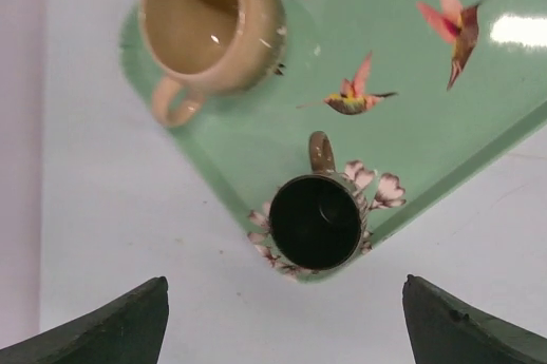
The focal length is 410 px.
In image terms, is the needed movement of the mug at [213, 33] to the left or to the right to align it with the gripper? Right
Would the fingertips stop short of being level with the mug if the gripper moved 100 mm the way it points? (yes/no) Yes
